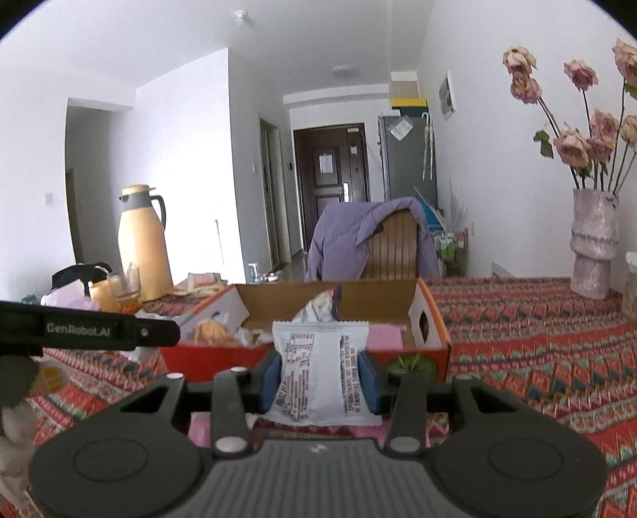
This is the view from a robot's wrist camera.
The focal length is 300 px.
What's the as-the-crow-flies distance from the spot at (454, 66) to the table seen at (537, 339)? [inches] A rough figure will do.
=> 79 inches
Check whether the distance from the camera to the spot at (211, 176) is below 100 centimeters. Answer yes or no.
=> No
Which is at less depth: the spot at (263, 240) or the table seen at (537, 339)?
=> The table seen at (537, 339)
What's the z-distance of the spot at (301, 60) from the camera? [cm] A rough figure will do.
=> 275 centimeters
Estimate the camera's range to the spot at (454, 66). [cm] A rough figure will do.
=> 144 centimeters
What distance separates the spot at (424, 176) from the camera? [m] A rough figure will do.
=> 2.75 meters
